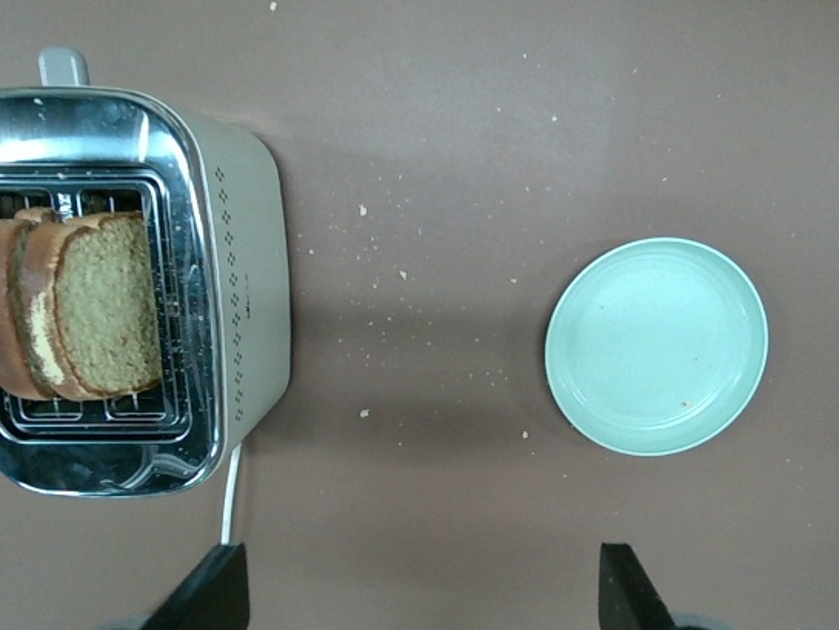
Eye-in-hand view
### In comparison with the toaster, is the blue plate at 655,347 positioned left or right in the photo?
right

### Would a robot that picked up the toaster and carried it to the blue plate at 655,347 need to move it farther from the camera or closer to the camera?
farther

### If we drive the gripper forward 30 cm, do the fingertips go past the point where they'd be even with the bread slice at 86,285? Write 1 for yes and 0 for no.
1

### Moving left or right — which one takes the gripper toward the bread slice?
left

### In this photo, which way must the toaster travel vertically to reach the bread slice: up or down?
down

